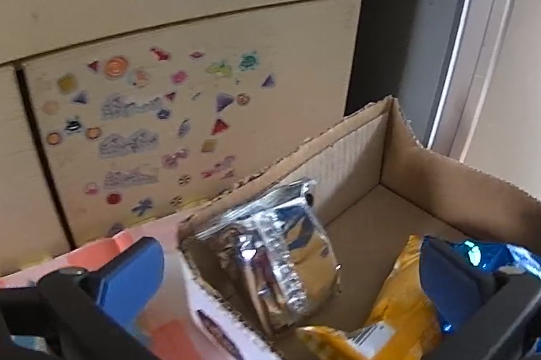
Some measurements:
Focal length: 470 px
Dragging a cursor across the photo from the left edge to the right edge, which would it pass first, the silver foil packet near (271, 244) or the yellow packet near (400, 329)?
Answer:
The silver foil packet
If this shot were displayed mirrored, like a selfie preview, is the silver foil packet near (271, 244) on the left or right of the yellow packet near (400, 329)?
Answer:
Right
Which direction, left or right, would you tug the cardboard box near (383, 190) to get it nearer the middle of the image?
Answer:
Left
